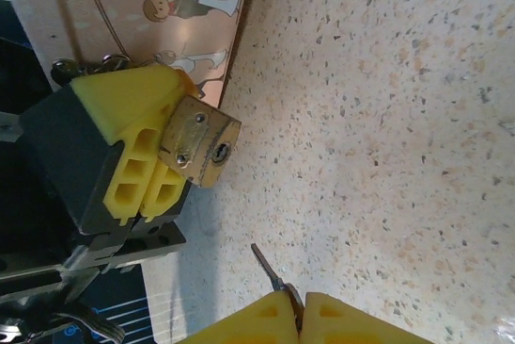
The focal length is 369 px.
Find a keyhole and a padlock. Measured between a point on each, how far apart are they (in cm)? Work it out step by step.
Keyhole: at (220, 149), depth: about 14.1 cm
Padlock: at (202, 144), depth: about 13.9 cm
Difference across the image: about 0.7 cm
Depth difference = 14.1 - 13.9 = 0.2 cm
Straight-line distance = sqrt(difference across the image^2 + depth difference^2) = sqrt(0.7^2 + 0.2^2) = 0.7 cm
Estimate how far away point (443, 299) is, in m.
0.122
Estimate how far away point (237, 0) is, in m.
0.177
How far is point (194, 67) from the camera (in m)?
0.196
